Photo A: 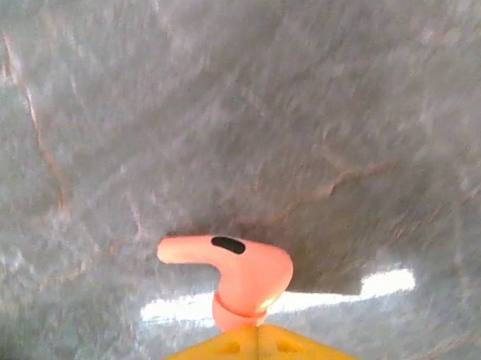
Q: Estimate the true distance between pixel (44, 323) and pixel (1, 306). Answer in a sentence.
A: They're about 0.5 inches apart.
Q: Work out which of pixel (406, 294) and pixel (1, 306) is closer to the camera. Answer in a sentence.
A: Pixel (406, 294) is nearer the lens.
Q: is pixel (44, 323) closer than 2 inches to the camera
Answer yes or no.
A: No.
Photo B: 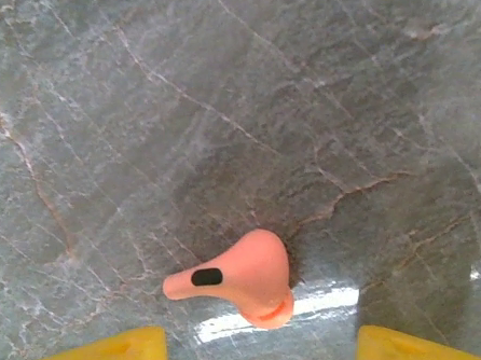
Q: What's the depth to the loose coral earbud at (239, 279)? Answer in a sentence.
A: The depth is 3.5 inches.
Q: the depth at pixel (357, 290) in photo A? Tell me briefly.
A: Roughly 4.0 inches from the viewpoint.
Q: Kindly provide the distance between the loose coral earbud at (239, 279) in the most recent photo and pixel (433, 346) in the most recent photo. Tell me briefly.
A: Around 1.5 inches, point to point.
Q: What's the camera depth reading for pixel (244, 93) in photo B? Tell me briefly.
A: 3.3 inches.
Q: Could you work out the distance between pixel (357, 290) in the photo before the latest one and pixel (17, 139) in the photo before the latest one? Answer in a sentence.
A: I'd say 3.6 inches.
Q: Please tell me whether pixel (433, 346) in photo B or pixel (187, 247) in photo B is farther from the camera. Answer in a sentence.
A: I think pixel (187, 247) in photo B.
